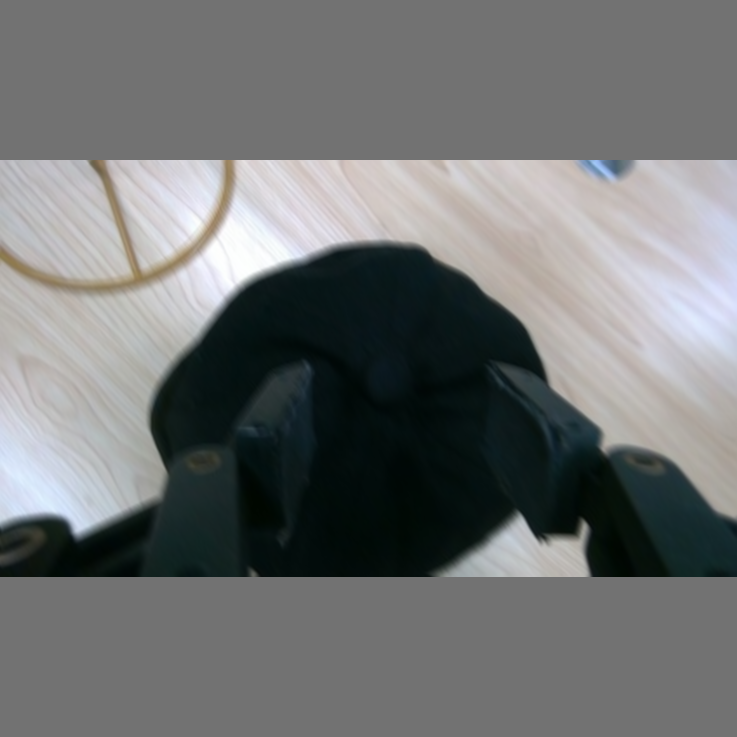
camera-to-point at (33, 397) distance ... 8.4 inches
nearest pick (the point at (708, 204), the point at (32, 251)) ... The point at (32, 251)
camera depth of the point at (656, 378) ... 9.9 inches
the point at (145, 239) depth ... 9.3 inches
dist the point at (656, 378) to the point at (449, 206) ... 7.1 inches
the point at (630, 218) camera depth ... 10.6 inches
